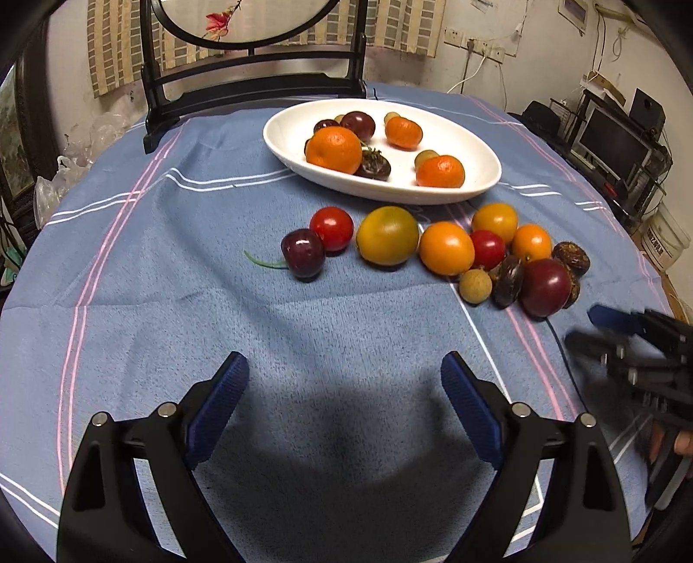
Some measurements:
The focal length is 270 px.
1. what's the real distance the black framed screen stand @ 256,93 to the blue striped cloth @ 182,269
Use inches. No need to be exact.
approximately 14 in
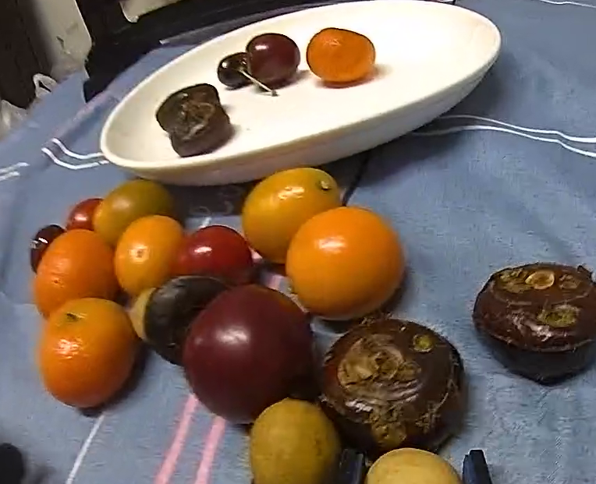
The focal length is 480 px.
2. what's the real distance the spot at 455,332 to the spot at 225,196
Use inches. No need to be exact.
approximately 6 in
